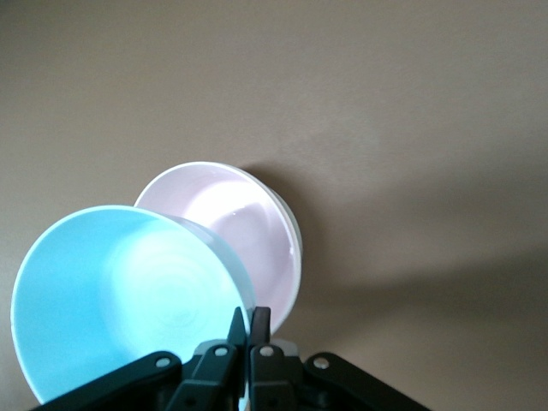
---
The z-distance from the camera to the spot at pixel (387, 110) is 214 mm.
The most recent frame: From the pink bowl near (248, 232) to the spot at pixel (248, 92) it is 104 mm.
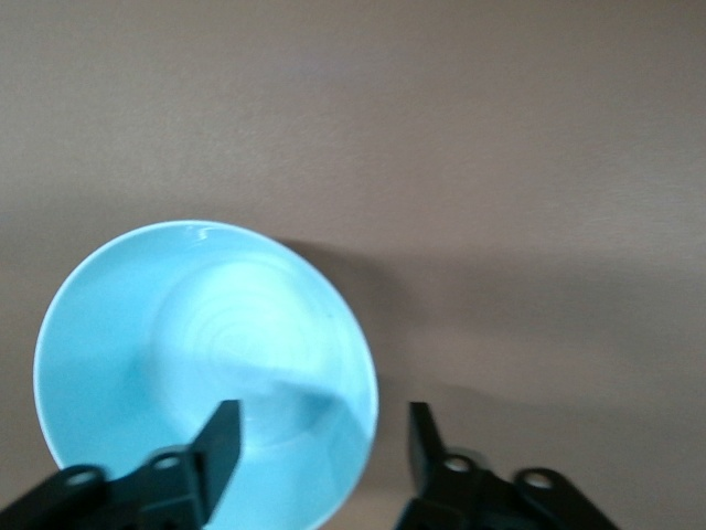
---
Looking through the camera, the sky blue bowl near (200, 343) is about 182 mm away.
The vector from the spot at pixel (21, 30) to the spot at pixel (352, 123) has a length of 147 mm.
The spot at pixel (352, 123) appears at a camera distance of 174 mm.
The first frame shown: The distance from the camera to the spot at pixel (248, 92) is 246 mm.
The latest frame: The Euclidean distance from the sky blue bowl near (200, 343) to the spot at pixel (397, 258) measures 91 mm.
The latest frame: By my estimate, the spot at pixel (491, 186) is 172 mm from the camera.
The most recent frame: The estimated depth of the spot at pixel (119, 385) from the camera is 170 mm.
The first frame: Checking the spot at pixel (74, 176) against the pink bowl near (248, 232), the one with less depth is the pink bowl near (248, 232).
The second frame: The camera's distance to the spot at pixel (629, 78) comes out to 164 mm.
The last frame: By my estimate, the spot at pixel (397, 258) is 177 mm from the camera.
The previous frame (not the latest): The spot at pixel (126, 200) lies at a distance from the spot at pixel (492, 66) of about 289 mm.
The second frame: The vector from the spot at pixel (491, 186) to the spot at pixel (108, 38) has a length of 171 mm.
